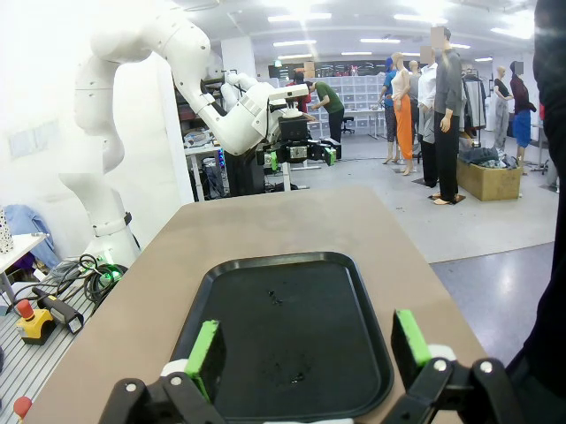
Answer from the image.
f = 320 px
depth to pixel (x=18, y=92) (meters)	1.6
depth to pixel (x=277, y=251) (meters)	0.6
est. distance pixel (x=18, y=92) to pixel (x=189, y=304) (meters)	2.4
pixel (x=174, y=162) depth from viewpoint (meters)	1.9
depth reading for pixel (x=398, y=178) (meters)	4.1
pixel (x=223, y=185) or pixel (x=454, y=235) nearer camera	pixel (x=454, y=235)
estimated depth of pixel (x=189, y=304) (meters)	0.5
